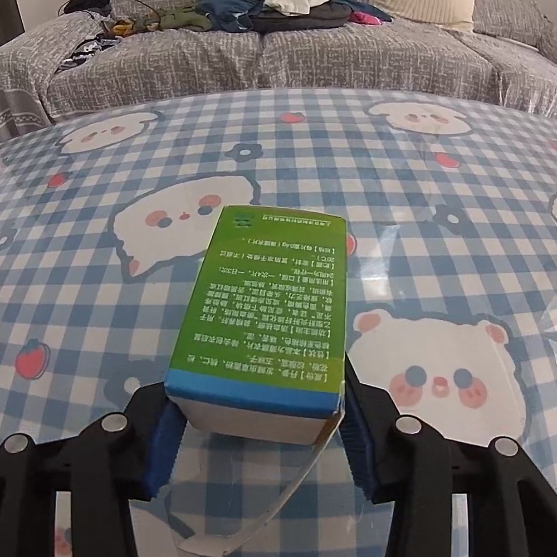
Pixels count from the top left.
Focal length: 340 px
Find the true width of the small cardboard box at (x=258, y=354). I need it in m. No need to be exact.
Just about 0.05 meters.

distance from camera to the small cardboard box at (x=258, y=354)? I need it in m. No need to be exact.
Somewhere near 0.09 meters.

